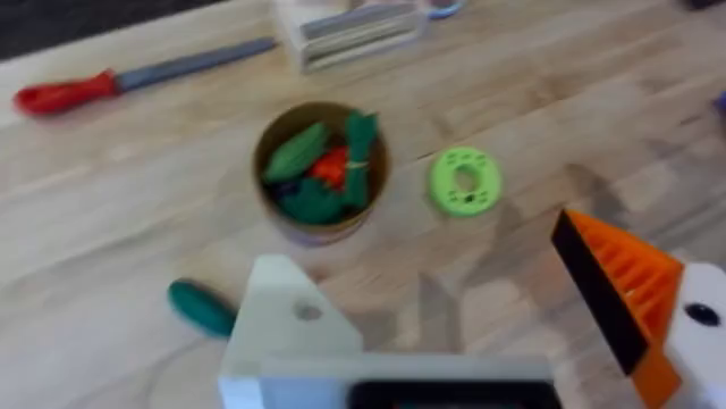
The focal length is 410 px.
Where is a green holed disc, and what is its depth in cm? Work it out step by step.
Location: (465, 159)
Edge pixels: (430, 181), (500, 181)
Span in the image = 500 - 430 = 70 px
Physical span ≈ 8.9 cm
Distance = focal length · physical span / span in the image = 410 · 8.9 / 70 = 52.1 cm
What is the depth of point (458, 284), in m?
0.491
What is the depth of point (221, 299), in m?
0.454
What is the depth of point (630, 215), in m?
0.546
